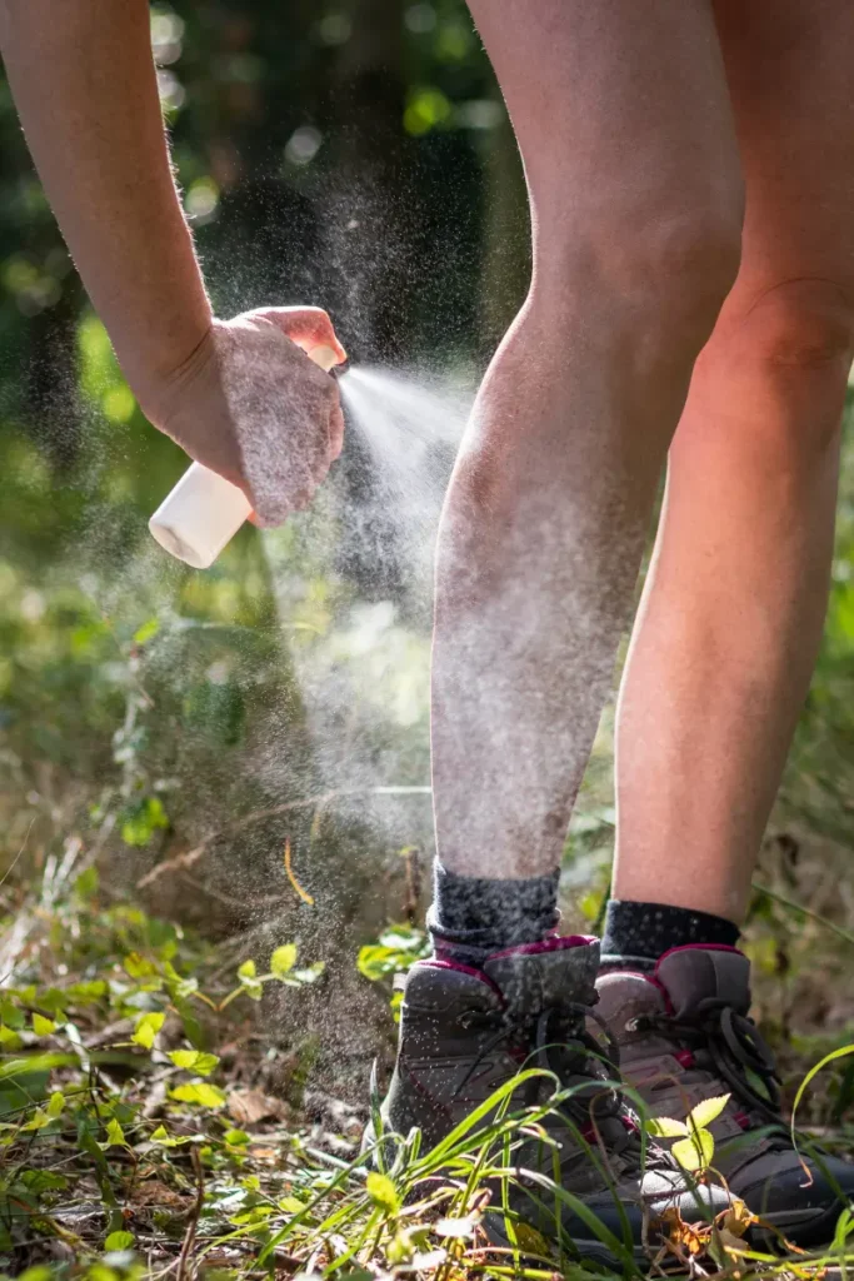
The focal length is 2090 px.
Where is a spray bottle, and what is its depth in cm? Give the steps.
Position in the image: (210, 503)
Opposite edges: (171, 552), (330, 348)
Apparent span = sqrt((330 - 171)^2 + (552 - 348)^2) = 259 px
Actual span ≈ 15.8 cm
Distance from the camera = focal length * actual span / apparent span = 2090 * 15.8 / 259 = 127.5 cm
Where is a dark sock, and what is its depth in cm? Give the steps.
Position in the image: (658, 931)
Opposite edges: (603, 935), (737, 926)
Apparent span = sqrt((737 - 603)^2 + (935 - 926)^2) = 134 px
Actual span ≈ 8.1 cm
Distance from the camera = focal length * actual span / apparent span = 2090 * 8.1 / 134 = 126.3 cm
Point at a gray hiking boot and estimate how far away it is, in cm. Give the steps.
Position in the image: (555, 1038)
Opposite edges: (430, 962), (653, 1241)
Apparent span = sqrt((653 - 430)^2 + (1241 - 962)^2) = 357 px
Actual span ≈ 19.2 cm
Distance from the camera = focal length * actual span / apparent span = 2090 * 19.2 / 357 = 112.4 cm
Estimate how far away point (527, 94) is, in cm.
111.2
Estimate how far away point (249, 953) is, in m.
1.518
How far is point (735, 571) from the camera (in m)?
1.320
